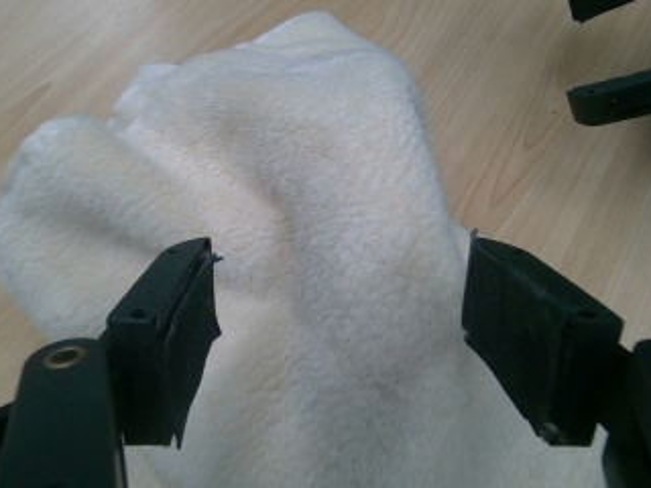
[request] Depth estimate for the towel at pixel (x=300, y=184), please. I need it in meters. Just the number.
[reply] 0.187
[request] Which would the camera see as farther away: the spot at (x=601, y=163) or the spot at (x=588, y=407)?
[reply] spot at (x=601, y=163)
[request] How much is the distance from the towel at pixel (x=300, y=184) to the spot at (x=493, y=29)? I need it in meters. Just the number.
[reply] 0.226
